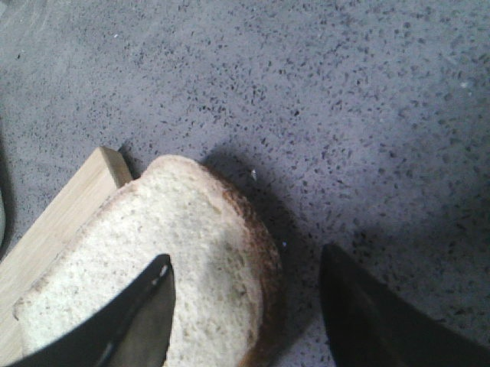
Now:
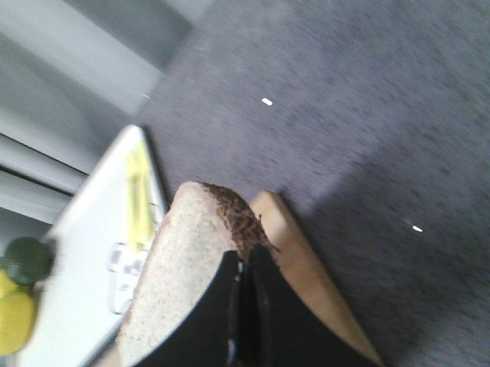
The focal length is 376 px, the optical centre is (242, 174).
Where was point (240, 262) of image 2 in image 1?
on the gripper
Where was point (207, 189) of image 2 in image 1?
moved
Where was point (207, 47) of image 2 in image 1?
out of view
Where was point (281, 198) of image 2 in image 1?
[121, 155]
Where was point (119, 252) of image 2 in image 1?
out of view
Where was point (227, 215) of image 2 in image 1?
moved
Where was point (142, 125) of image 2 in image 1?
out of view
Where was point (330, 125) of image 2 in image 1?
[179, 62]
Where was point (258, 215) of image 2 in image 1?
[89, 178]
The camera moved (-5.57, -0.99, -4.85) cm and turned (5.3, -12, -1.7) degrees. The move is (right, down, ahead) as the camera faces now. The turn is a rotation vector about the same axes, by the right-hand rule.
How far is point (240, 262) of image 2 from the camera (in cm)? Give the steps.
Same point in image 1: it moves with the camera, so can't triangulate
Depth by eye ≈ 10.2 cm
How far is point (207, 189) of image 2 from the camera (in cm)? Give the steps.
Same point in image 1: it moved, so can't triangulate
Depth by eye ≈ 16.0 cm
